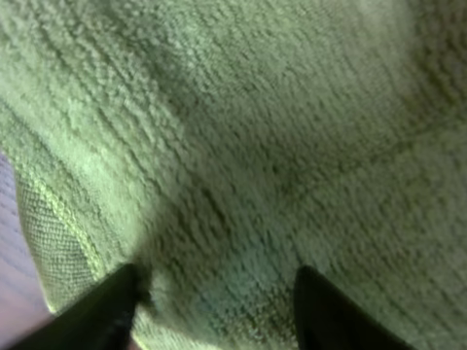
For alignment with the cloth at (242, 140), what lateral step should the arm take (inches)?
Answer: 0.3 inches to the right
From the camera, how far is the cloth?
(A) 6.8 inches
(B) 3.6 inches
Answer: (B)
